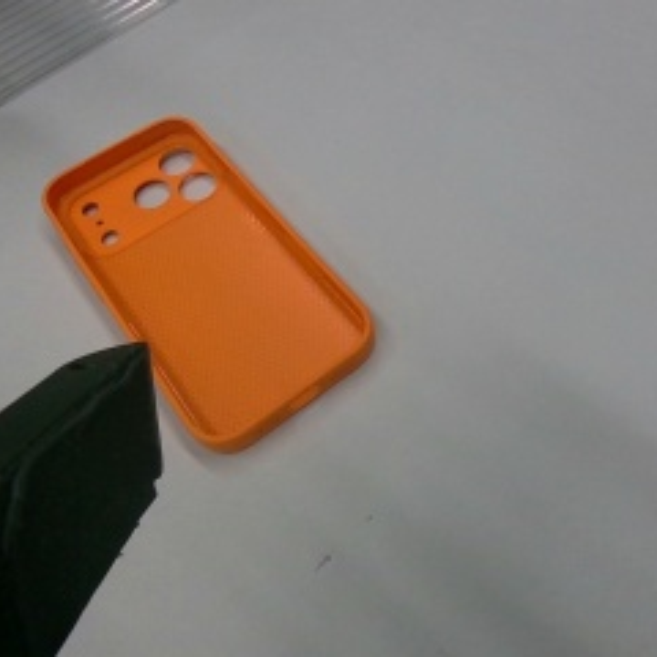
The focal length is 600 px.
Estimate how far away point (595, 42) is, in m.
0.300
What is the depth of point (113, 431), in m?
0.070
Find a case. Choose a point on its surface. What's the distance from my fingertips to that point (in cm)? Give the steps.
Where the fingertips would meet: at (426, 362), depth ≈ 11.2 cm
Case: at (209, 288), depth ≈ 23.6 cm
Forward = object depth - fingertip depth = 23.6 - 11.2 = 12.4 cm
Right of the fingertips ≈ -7.6 cm
Down from the fingertips ≈ -2.2 cm
Straight-line distance = √(forward² + right² + down²) = √(12.4² + (-7.6)² + (-2.2)²) = 14.7 cm
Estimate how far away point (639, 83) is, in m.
0.282
